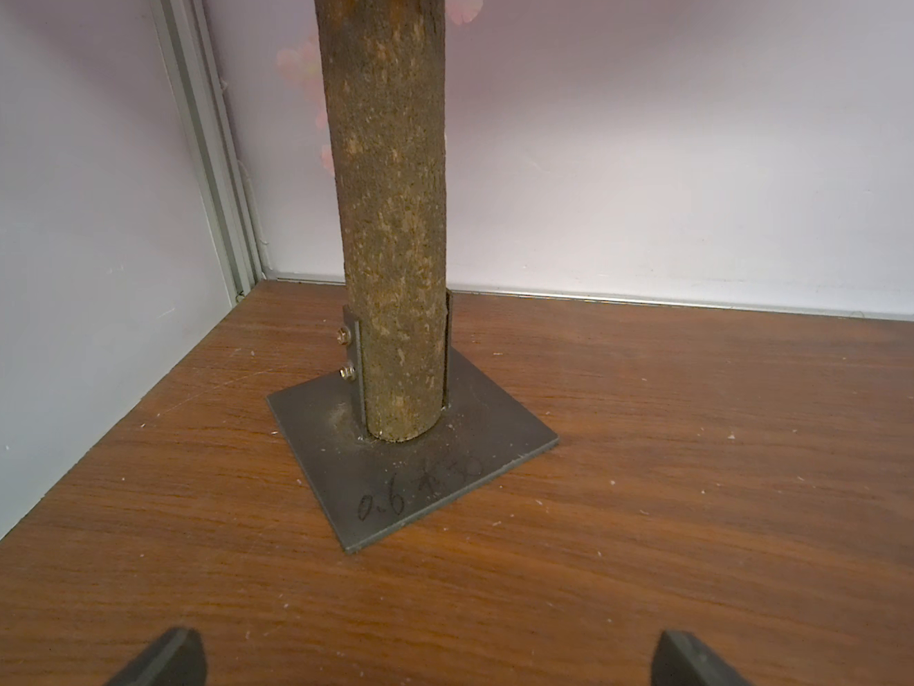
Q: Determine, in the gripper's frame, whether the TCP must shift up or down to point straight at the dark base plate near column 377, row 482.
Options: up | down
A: down
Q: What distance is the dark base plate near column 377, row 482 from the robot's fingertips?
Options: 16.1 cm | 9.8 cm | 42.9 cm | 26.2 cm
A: 16.1 cm
